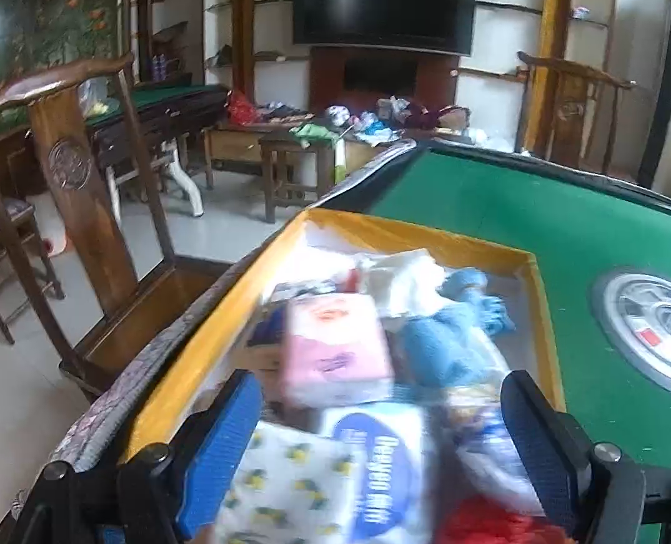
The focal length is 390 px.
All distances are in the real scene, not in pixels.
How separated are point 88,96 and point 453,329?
5.785 feet

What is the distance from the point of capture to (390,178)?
576 millimetres

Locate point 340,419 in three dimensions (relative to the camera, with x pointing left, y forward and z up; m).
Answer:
(-0.001, 0.181, -0.073)

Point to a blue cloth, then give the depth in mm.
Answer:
(447,344), 202 mm

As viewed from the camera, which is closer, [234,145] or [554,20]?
[554,20]

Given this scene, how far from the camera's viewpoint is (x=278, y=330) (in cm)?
25.1

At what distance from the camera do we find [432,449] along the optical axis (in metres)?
0.175

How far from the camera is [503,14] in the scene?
5.777 ft

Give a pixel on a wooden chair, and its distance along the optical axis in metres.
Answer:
(71, 199), 0.576 metres

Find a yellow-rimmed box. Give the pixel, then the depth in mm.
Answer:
[544,312], 256 mm

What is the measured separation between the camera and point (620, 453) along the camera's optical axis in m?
0.059

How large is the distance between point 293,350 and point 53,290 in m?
1.898

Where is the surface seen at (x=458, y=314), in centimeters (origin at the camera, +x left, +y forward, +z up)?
(-7.3, 21.9, -2.5)

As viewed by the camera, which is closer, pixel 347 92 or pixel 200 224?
pixel 200 224

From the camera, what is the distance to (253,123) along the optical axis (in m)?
2.554

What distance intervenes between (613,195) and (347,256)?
555 mm

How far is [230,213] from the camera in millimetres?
2109

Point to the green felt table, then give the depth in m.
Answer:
(603, 236), 0.441 m

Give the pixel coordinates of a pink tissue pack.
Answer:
(336,349)

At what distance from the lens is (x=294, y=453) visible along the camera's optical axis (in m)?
0.137

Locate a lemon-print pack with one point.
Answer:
(279,511)

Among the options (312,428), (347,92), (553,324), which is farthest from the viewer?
(347,92)

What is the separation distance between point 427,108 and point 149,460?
2.552 meters
